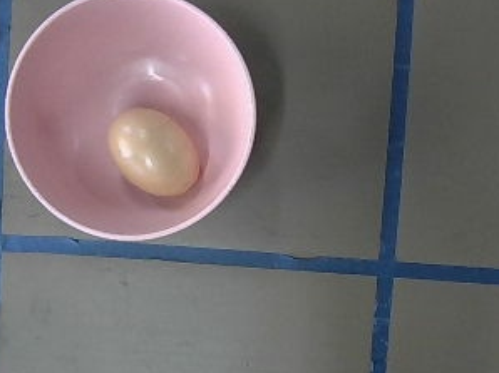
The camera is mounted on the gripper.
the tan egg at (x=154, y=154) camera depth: 0.429 m
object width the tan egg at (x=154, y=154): 0.056 m
